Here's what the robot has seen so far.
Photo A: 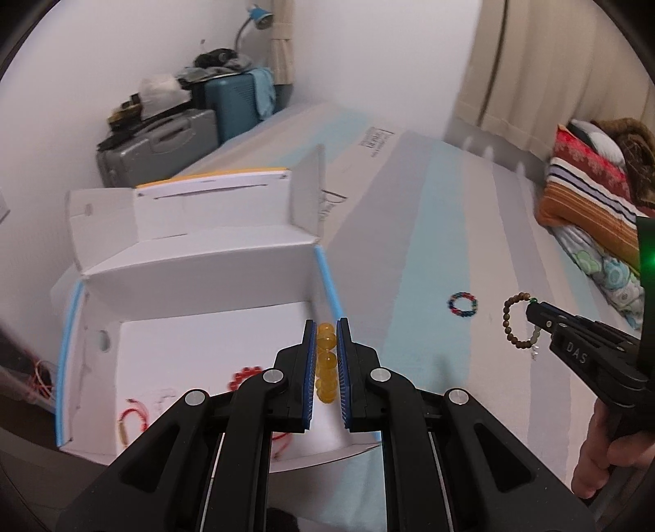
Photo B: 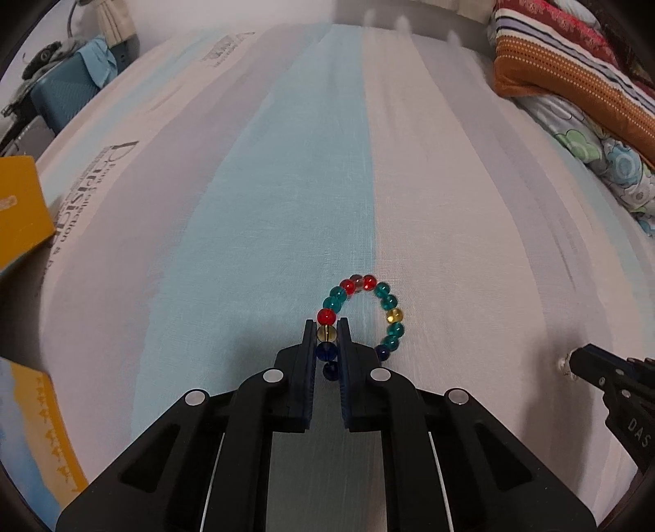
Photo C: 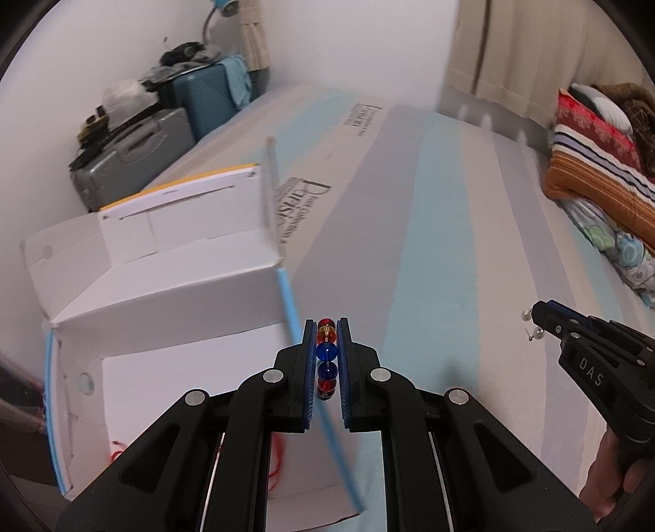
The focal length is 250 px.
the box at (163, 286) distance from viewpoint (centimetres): 21.6
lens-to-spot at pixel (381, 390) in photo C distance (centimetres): 6.9
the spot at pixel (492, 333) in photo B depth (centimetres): 14.5
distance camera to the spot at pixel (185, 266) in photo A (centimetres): 27.1
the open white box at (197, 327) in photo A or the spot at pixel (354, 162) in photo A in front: open white box at (197, 327) in photo A
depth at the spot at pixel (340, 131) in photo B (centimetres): 25.1
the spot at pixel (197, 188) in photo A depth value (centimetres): 43.8
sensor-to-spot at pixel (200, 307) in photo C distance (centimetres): 25.0
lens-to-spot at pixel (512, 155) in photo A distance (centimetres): 89.5
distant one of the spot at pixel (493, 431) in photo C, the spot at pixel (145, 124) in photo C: spot at pixel (145, 124) in photo C
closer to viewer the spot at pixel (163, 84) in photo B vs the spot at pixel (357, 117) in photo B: spot at pixel (357, 117) in photo B
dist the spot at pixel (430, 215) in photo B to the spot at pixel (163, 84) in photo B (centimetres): 63.9
